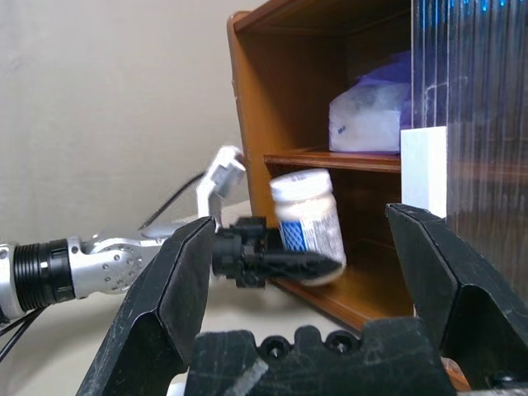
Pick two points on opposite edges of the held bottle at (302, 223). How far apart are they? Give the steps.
Physical span ~ 5.2 cm
Edge pixels: (279, 227), (338, 217)
Span in the image = sqrt((338 - 279)**2 + (227 - 217)**2) = 60 px
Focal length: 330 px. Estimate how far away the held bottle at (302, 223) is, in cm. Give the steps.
Distance from the camera = focal length * physical span / span in the image = 330 * 5.2 / 60 = 28.6 cm
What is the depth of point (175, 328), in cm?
7.2
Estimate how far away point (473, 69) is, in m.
0.177
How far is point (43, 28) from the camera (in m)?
0.742
